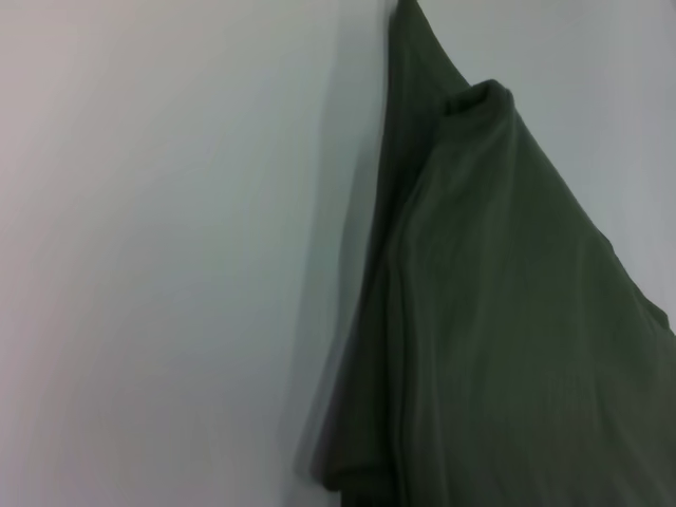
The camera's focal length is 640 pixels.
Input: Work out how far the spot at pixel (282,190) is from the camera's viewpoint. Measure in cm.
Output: The camera sees the spot at pixel (282,190) at a depth of 19.6 cm.
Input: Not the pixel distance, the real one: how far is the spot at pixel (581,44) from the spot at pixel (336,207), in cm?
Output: The distance separating the spot at pixel (581,44) and the spot at pixel (336,207) is roughly 38.5 cm.
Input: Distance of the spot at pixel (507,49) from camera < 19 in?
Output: yes
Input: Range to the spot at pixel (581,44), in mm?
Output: Relative to the camera, the spot at pixel (581,44) sits at a depth of 512 mm.
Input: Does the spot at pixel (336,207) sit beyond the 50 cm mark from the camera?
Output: no
